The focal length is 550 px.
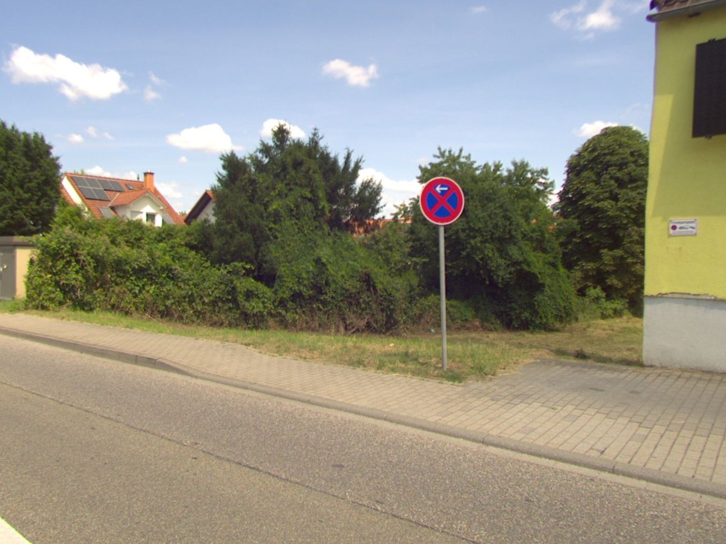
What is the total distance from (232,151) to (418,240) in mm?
10885

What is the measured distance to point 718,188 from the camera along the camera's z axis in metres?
6.98

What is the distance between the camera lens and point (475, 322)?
2690 centimetres

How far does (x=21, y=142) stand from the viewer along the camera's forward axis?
19.3 meters

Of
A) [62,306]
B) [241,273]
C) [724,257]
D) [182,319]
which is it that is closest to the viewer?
[724,257]

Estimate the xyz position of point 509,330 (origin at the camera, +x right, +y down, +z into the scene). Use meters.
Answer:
(7.14, 2.80, 27.99)

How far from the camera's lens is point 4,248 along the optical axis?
1735cm

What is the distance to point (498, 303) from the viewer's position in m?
28.0

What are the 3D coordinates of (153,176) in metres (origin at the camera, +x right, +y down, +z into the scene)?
(-18.04, -8.00, 45.76)

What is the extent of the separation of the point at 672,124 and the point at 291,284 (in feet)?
46.2

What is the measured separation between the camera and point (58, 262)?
14.9 metres

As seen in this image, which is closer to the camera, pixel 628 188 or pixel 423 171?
pixel 423 171

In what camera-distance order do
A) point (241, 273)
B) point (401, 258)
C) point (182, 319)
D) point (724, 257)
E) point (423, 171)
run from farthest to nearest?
point (423, 171)
point (401, 258)
point (241, 273)
point (182, 319)
point (724, 257)

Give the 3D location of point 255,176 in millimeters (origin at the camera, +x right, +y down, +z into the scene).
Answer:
(-4135, -3555, 20670)

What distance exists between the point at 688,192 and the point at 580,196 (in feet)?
106

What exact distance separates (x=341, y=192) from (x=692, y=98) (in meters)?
18.5

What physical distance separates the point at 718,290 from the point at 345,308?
1493 centimetres

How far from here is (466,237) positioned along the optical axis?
25513mm

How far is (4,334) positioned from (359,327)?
1272 centimetres

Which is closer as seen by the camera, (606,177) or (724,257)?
(724,257)

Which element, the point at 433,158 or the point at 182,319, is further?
the point at 433,158

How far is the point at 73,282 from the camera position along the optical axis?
49.3 ft

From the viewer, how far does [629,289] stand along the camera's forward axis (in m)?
36.6
